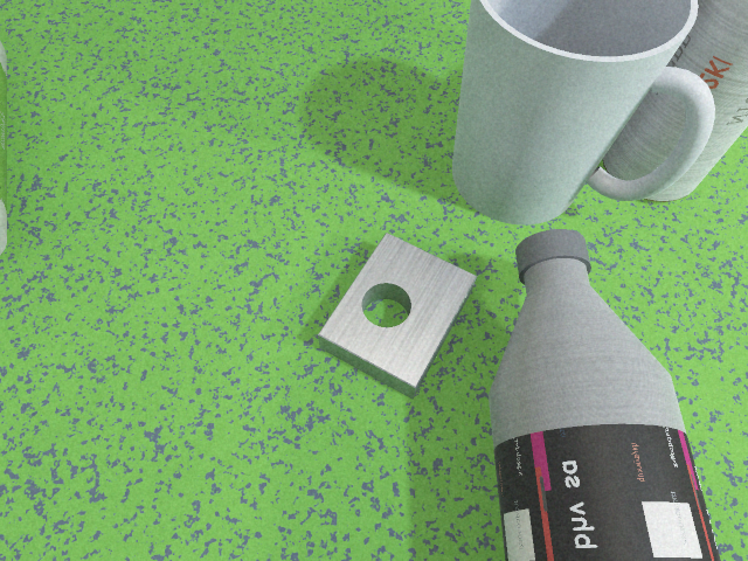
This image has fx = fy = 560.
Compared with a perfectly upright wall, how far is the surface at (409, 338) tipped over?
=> 90 degrees
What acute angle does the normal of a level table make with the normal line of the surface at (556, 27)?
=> 86 degrees
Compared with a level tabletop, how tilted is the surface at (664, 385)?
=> 40 degrees
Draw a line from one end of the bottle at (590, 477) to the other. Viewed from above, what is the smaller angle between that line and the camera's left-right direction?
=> 90 degrees
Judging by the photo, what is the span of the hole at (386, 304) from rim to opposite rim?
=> 2 centimeters
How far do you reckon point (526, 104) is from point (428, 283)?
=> 9 centimeters
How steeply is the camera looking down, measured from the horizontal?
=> 62 degrees
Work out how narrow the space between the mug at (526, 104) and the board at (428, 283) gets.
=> 4 centimeters
